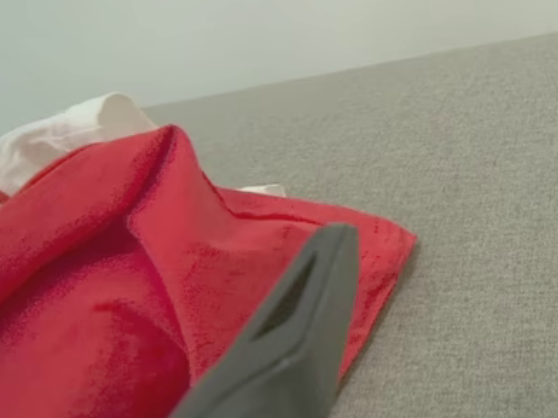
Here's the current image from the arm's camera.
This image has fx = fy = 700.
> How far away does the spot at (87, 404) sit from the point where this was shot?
8 in
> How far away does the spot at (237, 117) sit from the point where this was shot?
19 in
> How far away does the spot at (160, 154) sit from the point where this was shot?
10 in
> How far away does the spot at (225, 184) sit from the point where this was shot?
15 in
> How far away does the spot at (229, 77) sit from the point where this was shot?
30 in
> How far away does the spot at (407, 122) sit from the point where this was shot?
14 in
